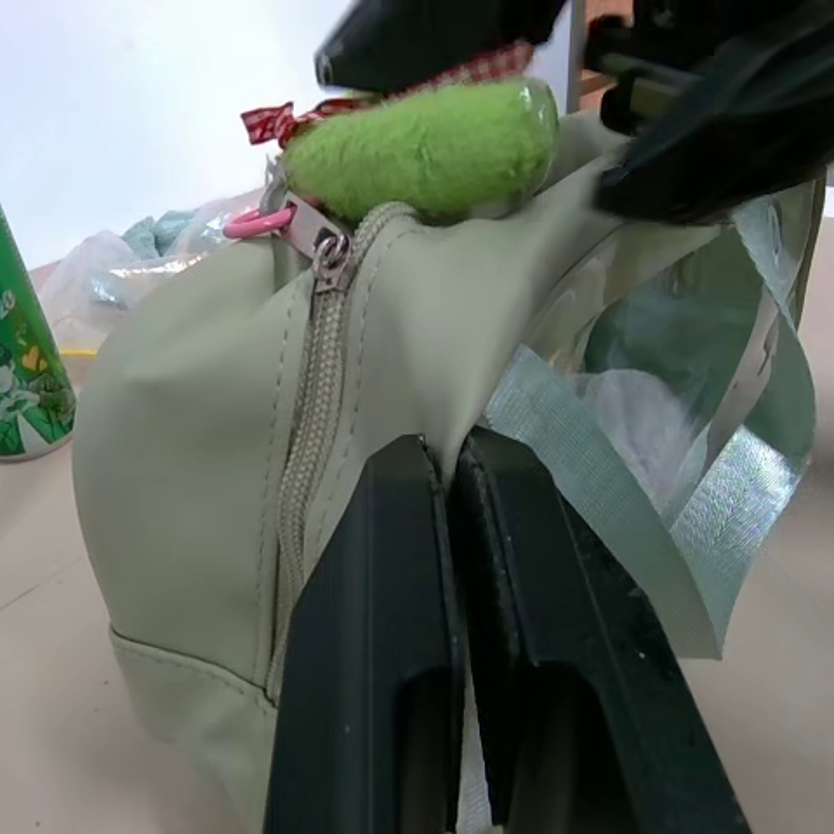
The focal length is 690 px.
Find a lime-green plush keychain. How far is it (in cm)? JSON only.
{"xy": [456, 148], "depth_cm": 12.4}
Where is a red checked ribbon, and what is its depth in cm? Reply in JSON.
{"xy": [270, 122], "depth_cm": 16.1}
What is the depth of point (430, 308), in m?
0.110
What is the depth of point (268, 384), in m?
0.121
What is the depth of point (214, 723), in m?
0.152
